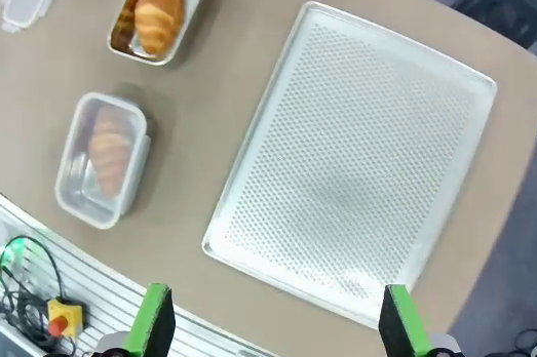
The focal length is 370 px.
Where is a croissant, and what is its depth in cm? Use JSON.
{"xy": [160, 7], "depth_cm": 49.9}
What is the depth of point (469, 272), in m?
0.50
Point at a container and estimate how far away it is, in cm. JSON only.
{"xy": [80, 197], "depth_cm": 56.0}
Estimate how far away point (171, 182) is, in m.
0.56
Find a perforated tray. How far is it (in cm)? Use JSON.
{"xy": [354, 159], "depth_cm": 51.6}
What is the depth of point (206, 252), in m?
0.54
